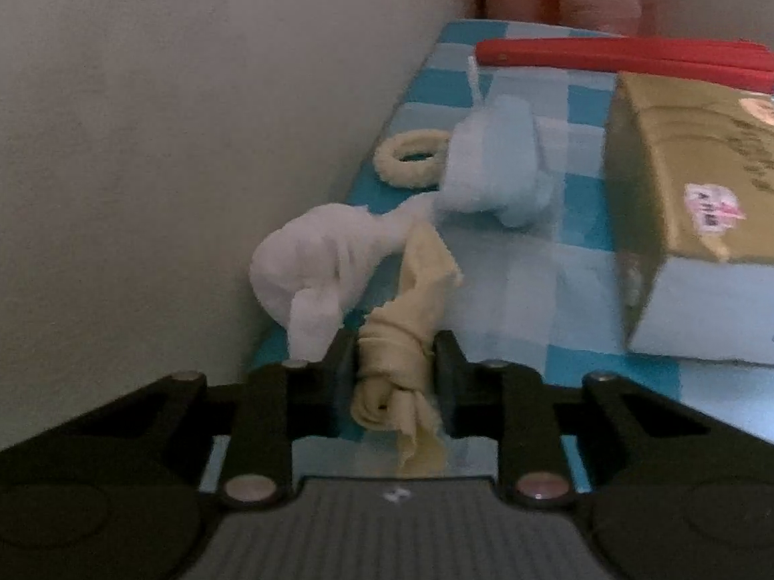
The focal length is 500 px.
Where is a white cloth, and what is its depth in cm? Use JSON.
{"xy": [310, 270], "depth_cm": 17.3}
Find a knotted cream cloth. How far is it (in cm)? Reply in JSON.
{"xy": [393, 388], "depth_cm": 13.9}
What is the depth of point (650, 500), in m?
0.050
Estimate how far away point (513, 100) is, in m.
0.245
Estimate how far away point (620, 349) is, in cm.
17.6
